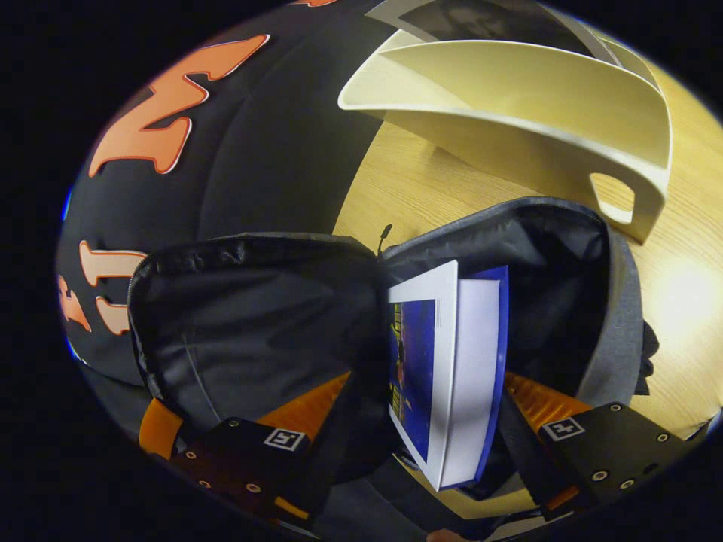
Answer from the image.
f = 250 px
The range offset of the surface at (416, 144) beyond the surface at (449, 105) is 16.0 centimeters.
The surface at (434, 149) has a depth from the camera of 30.9 centimeters.
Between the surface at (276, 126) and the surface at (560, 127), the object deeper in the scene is the surface at (276, 126).
